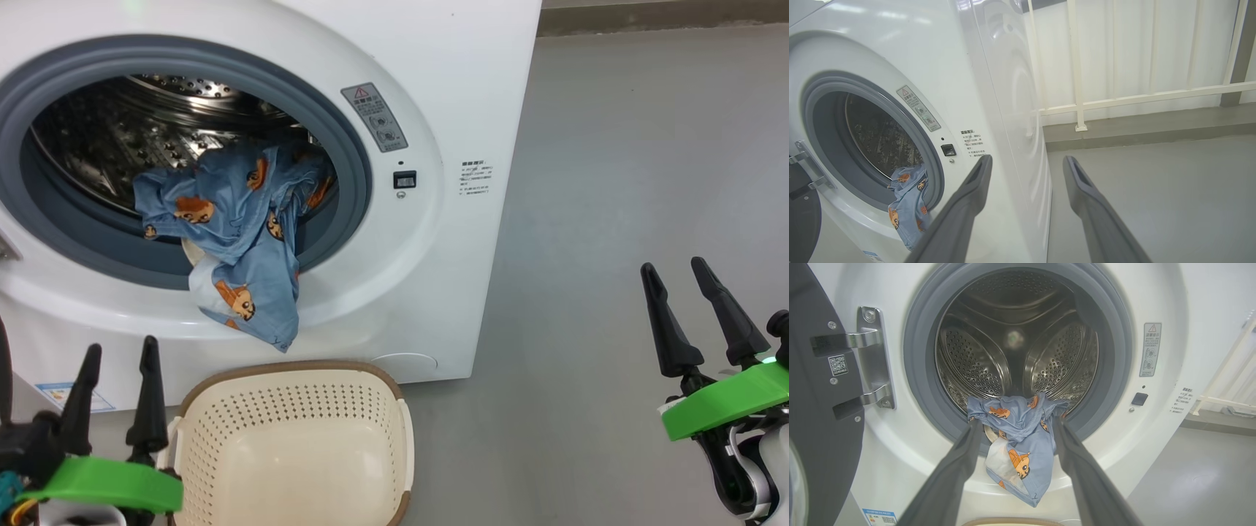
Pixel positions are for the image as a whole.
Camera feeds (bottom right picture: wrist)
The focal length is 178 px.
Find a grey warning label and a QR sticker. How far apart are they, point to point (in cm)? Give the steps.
Grey warning label: at (1150, 349), depth ≈ 24.9 cm
QR sticker: at (837, 365), depth ≈ 17.2 cm
Difference in the image plane ≈ 37.3 cm
Depth difference = 24.9 − 17.2 = 7.7 cm
Total distance = √(difference in the image plane² + depth difference²) = √(37.3² + 7.7²) = 38.1 cm
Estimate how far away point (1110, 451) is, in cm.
33.6
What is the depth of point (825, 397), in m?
0.17
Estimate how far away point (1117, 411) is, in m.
0.30
